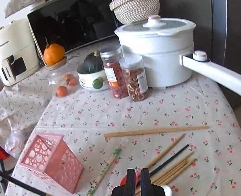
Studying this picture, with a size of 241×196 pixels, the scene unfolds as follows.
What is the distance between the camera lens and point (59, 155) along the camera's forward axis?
233 millimetres

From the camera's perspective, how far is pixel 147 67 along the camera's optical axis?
40.0 cm

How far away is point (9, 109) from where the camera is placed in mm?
633

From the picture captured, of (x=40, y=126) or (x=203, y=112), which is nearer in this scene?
(x=203, y=112)

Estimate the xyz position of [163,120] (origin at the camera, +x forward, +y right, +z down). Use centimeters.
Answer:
(34.8, 10.0, 5.1)

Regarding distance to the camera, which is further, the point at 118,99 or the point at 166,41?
the point at 118,99

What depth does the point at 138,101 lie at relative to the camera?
42.8cm

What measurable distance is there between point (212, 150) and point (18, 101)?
0.801 metres

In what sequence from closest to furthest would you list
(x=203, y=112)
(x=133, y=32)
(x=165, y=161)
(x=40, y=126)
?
(x=165, y=161)
(x=203, y=112)
(x=133, y=32)
(x=40, y=126)

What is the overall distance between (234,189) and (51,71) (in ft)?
2.008

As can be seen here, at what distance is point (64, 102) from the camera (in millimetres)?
522

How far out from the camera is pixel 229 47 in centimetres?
45.4

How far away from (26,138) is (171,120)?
0.703m

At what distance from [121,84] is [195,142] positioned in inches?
9.81

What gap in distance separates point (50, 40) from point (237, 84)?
0.646m

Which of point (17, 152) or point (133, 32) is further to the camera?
point (17, 152)

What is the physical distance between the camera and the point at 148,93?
44.5 cm

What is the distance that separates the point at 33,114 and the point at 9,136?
0.179 metres

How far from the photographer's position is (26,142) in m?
0.669

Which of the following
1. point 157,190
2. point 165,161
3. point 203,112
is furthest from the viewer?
point 203,112

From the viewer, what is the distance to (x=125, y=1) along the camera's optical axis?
1.393 ft

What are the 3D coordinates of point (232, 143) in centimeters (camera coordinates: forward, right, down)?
(24.6, 22.8, 8.2)

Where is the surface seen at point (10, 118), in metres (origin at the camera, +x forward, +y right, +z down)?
(0.656, -0.577, 0.064)
